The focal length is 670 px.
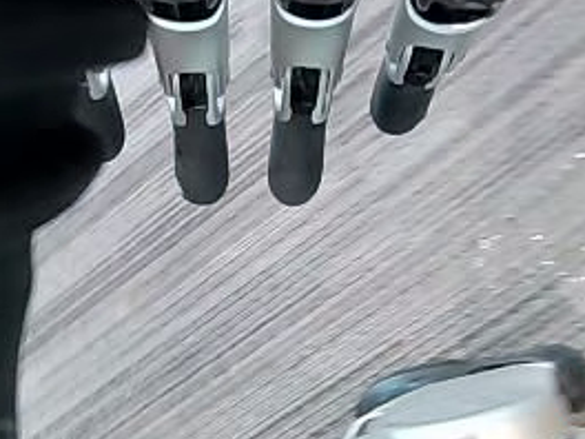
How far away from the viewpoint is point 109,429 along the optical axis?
0.617 m

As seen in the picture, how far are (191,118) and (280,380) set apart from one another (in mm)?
446

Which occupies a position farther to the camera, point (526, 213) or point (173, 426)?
point (173, 426)

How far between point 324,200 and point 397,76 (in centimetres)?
41.9

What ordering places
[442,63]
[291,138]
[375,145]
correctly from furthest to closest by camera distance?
[375,145], [291,138], [442,63]

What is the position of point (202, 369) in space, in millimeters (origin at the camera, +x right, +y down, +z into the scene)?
(-81, 134, 592)

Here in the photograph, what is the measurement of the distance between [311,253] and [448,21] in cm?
44.9

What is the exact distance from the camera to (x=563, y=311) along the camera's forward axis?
0.506 metres

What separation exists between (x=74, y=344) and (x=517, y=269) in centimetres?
41.0

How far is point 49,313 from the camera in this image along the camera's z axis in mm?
649

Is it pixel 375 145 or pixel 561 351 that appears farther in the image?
pixel 375 145

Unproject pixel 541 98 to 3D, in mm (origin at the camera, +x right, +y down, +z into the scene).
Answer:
(189, -92, 525)

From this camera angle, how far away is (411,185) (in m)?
0.549

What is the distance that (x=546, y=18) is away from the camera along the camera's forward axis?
529mm

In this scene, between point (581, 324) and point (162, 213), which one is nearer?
point (581, 324)

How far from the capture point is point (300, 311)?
0.569 m

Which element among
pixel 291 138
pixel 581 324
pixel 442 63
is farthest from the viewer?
pixel 581 324

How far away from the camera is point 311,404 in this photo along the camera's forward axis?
0.558 m

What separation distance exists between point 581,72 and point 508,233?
0.435 feet

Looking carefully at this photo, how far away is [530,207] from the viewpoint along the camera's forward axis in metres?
0.520

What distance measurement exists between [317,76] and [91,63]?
94 millimetres

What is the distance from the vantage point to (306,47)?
0.457 ft

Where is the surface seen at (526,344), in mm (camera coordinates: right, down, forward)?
(174, 94, 512)
